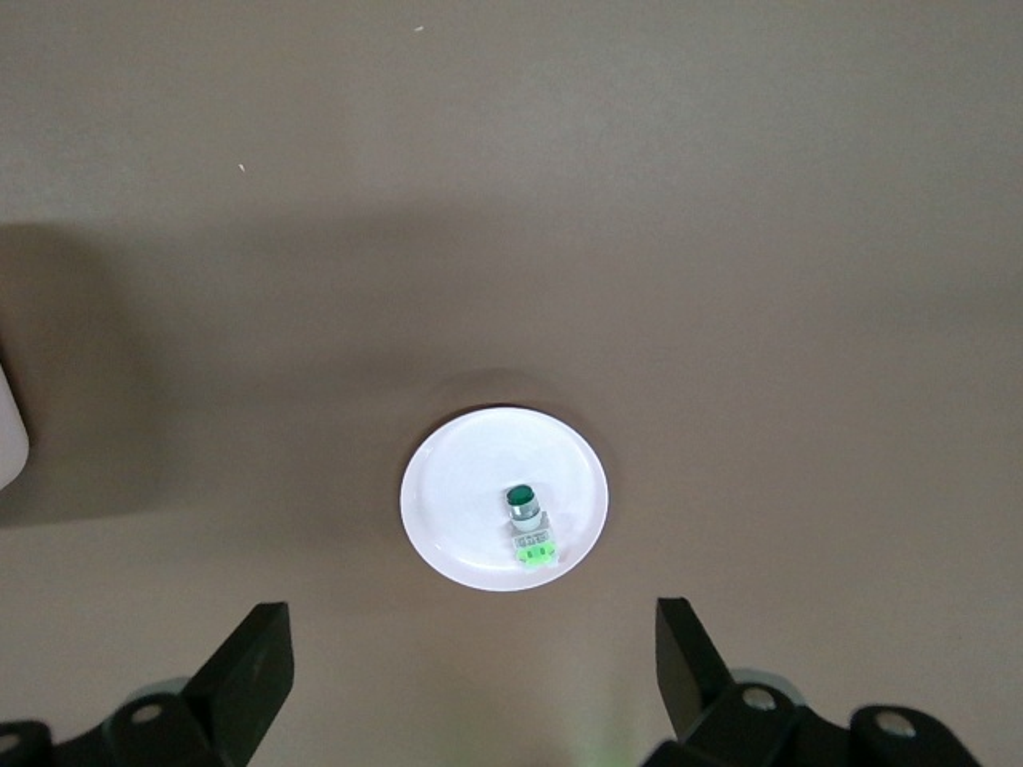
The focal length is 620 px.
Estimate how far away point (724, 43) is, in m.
0.454
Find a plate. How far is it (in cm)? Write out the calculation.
Position in the image: (488, 451)
Edge pixels: (400, 499), (608, 499)
Apparent size = 608 - 400 = 208 px
Physical size ≈ 18.6 cm
Depth = focal length × physical size / apparent size = 620 × 18.6 / 208 = 55.4 cm
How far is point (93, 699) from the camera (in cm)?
62.9
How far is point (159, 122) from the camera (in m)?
0.457
